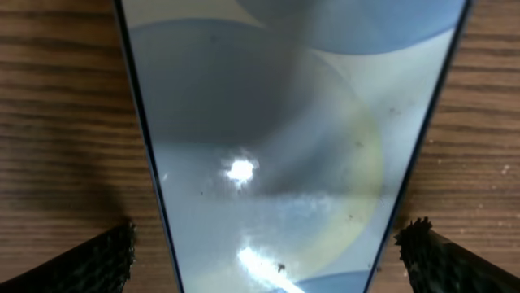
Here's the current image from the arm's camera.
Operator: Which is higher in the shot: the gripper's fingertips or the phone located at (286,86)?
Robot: the phone located at (286,86)
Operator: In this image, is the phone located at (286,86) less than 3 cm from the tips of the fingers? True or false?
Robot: false
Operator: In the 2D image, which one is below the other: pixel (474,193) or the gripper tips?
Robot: the gripper tips
